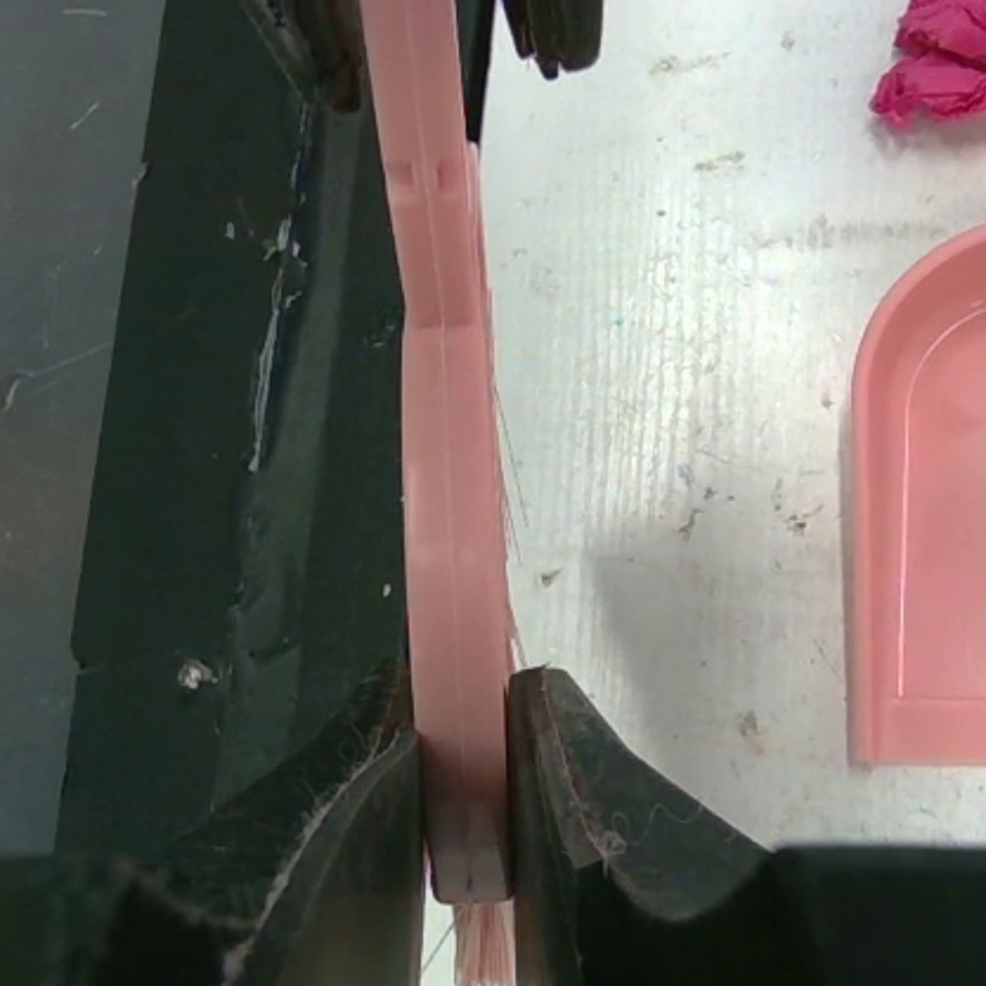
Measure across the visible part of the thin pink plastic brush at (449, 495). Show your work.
Physical size ≈ 1.1 cm
Endpoints: (404, 499), (501, 492)
Size in the image = √((501 - 404)² + (499 - 492)²) = 97 px
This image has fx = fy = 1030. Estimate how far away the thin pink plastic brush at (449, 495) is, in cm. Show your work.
Depth = focal length × physical size / size in the image = 1030 × 1.1 / 97 = 11.7 cm
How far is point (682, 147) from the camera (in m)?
0.30
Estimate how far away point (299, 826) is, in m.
0.09
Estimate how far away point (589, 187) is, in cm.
31.2
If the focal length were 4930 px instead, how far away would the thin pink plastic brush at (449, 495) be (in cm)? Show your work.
Depth = focal length × physical size / size in the image = 4930 × 1.1 / 97 = 55.9 cm
